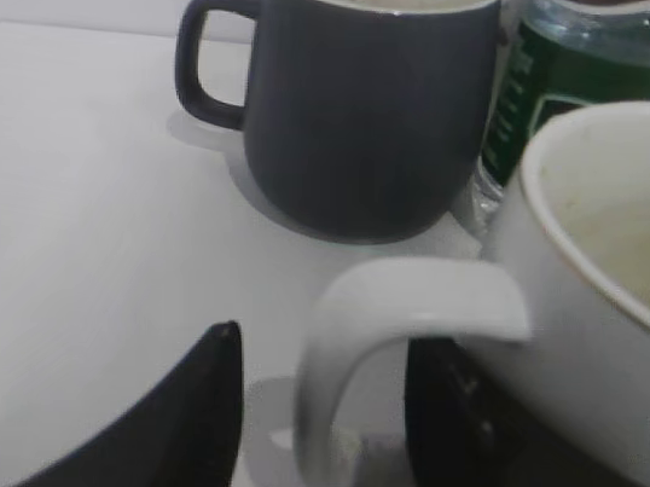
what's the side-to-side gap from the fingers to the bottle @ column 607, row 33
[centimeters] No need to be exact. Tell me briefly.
Maybe 8 cm to the right.
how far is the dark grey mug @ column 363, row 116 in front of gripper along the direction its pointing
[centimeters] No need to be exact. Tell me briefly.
About 8 cm, forward only.
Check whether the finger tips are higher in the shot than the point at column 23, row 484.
Yes.
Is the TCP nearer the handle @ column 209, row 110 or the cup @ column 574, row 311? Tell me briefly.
Closer one's the cup.
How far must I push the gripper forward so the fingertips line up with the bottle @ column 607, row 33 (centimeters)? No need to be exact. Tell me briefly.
Close to 7 cm.
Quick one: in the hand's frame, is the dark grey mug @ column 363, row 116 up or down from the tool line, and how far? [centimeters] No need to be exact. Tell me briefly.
The gripper should go 4 cm up.
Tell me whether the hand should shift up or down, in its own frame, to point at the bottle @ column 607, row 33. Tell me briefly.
You'd move up.
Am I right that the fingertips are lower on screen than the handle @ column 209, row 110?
Yes.
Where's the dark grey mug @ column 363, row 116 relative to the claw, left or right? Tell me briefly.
My answer: right.
